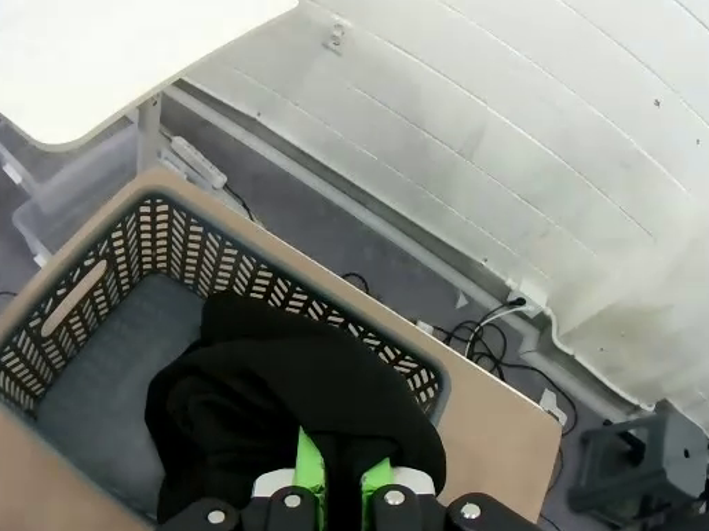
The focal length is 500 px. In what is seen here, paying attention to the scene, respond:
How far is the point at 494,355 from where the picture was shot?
168.8 centimetres

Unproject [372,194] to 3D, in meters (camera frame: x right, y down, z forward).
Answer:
(0.066, -0.258, 1.796)

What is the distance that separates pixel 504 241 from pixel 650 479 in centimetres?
92.5

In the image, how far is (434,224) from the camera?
175.5cm

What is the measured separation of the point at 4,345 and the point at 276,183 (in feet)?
5.00

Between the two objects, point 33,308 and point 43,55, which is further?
point 43,55

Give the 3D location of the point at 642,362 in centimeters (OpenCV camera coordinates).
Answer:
(106.5, 34.5, 159.7)

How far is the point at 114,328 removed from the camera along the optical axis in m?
0.43

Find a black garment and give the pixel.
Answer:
(265, 394)

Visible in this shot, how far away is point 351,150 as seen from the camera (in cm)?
170.5

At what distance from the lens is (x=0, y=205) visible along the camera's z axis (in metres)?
1.32

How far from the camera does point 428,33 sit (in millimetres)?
1277

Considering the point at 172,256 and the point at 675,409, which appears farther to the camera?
the point at 675,409

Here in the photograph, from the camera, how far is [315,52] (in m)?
1.49

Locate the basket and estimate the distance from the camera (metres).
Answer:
(99, 296), 0.401 metres

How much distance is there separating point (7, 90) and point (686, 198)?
1.58 meters

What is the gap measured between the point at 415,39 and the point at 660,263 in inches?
39.29

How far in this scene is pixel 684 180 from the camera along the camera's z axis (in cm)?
116.9

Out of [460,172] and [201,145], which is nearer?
[460,172]
